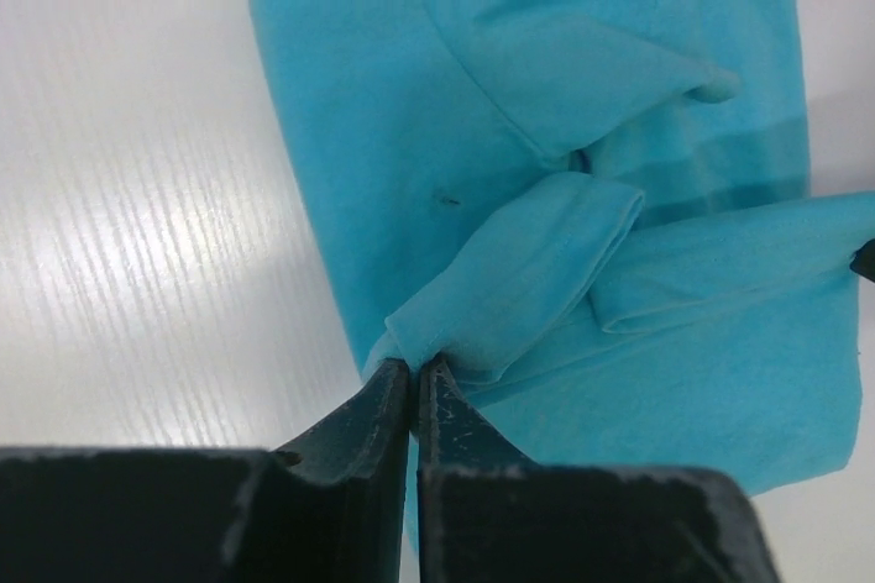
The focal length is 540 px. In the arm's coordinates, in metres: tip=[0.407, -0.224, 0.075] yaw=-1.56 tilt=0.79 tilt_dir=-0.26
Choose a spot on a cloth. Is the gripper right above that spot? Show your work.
Cloth: pixel (548, 148)
Where the gripper would land: (388, 329)
Gap right in the image ≈ 0.054 m
Gap up in the image ≈ 0.065 m
Image right, in the arm's axes = (cos(yaw), sin(yaw)) = (cos(-1.56), sin(-1.56)) = (0.011, -1.000)
Image up, in the arm's axes = (-sin(yaw), cos(yaw)) = (1.000, 0.011)
Move = gap right * image right + gap up * image up = 0.054 * (0.011, -1.000) + 0.065 * (1.000, 0.011) = (0.066, -0.053) m
Goal = tip + move = (0.407, -0.224) + (0.066, -0.053) = (0.473, -0.277) m
Length of the move = sqrt(0.066^2 + (-0.053)^2) = 0.085 m
Lined up (within 0.02 m)? 0.085 >= 0.02, so no
